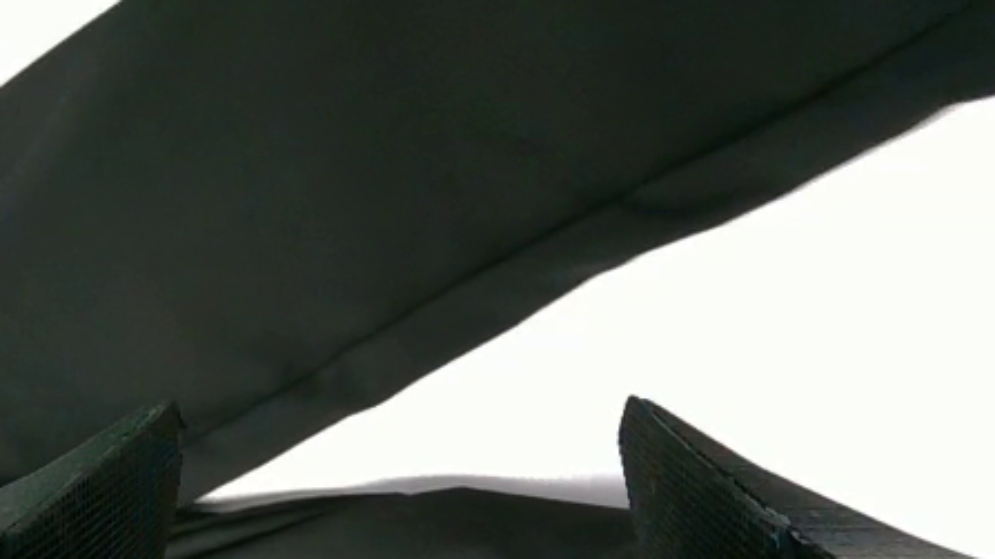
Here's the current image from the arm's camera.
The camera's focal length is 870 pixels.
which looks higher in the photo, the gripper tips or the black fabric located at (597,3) The black fabric located at (597,3) is higher in the photo.
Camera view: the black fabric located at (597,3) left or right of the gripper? Right, no doubt.
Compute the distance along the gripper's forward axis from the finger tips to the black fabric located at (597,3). I'd say 0.154m.
